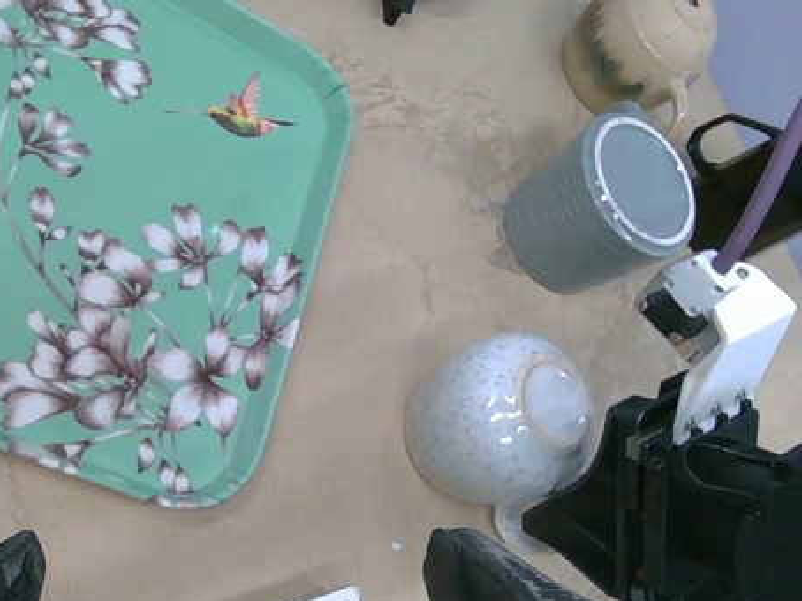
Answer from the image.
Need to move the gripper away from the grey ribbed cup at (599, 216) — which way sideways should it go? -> left
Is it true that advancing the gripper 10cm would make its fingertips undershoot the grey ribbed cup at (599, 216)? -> yes
